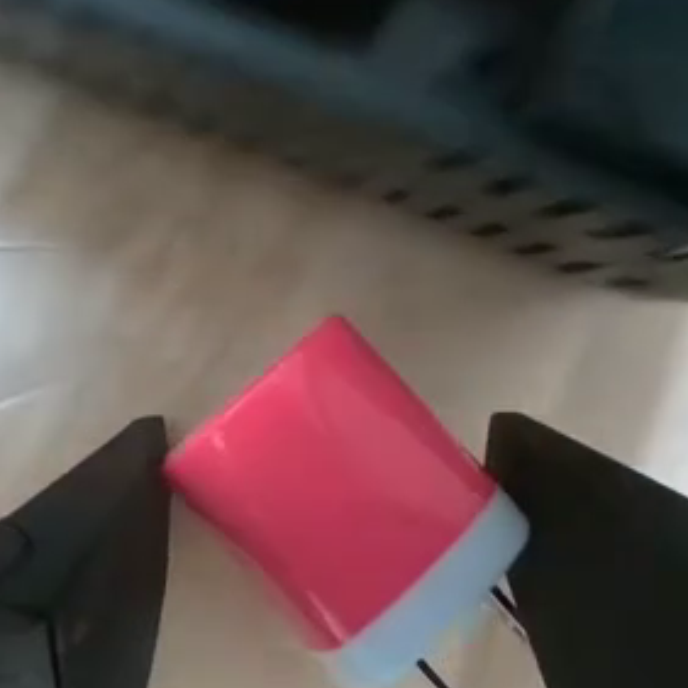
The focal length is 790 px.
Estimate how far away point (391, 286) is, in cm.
12.5
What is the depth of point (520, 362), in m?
0.127
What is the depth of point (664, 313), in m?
0.131
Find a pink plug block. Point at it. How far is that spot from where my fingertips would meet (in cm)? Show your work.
Where the fingertips would meet: at (342, 454), depth ≈ 11.0 cm
Pink plug block: at (325, 474), depth ≈ 8.7 cm
Ahead = object depth - fingertip depth = 8.7 - 11.0 = -2.3 cm
Right of the fingertips ≈ -0.4 cm
Down from the fingertips ≈ -0.2 cm
Straight-line distance = √(ahead² + right² + down²) = √((-2.3)² + (-0.4)² + (-0.2)²) = 2.3 cm
